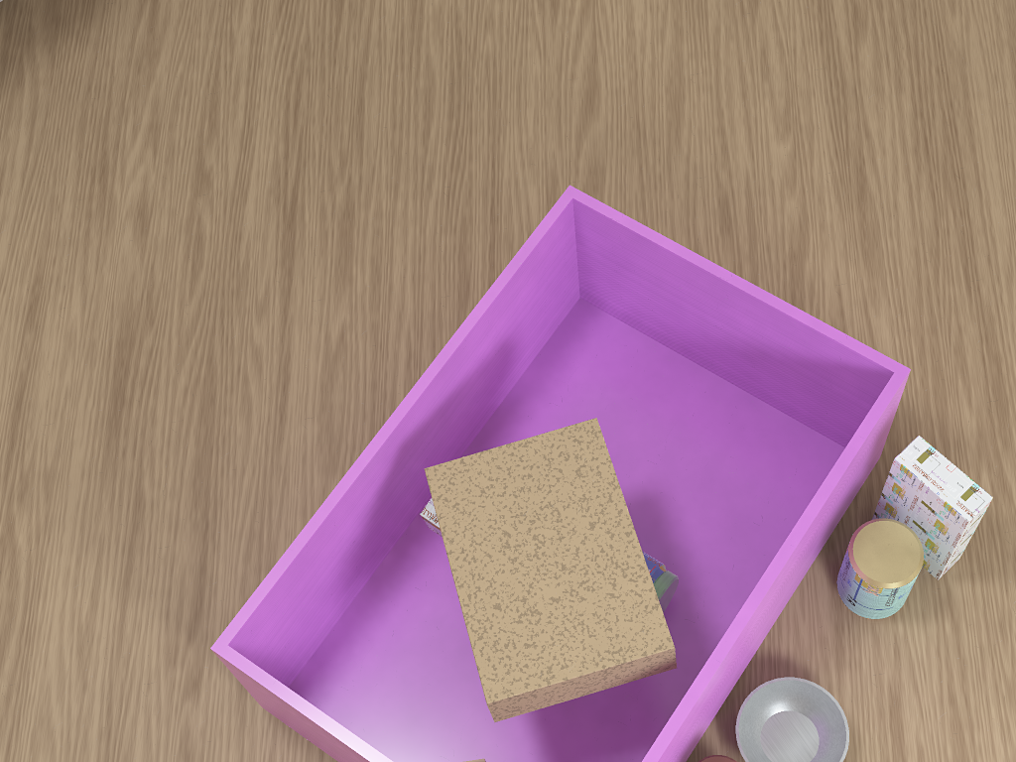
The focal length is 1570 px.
How far from the camera would you say the box located at (933, 503) is? Round it. Tell me briefly.
The range from the camera to the box located at (933, 503) is 1.5 meters.
Is the bowl located at (792, 723) in excess of 0.7 meters from the lens?
yes
Could you estimate how far pixel (592, 126) is from the camera? Round it. Tell me briefly.
Pixel (592, 126) sits 1.9 meters from the camera.
depth of pixel (769, 403)
Round it. Tell me briefly.
Measured from the camera, pixel (769, 403) is 1.8 meters away.
